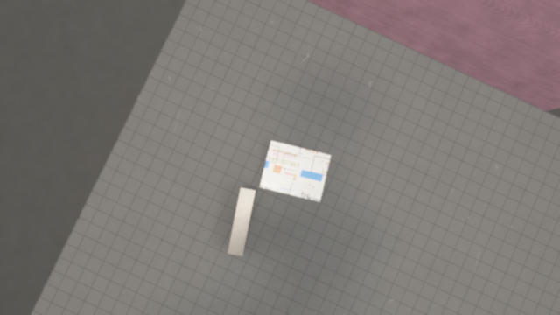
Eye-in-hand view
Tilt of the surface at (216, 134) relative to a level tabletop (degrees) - 0°
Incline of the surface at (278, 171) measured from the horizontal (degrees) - 0°
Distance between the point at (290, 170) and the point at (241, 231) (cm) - 7.7 cm
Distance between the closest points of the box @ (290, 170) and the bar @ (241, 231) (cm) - 0.4 cm
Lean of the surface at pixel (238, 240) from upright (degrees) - 90°
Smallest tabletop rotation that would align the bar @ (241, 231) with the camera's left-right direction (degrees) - 79°
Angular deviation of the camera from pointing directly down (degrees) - 3°
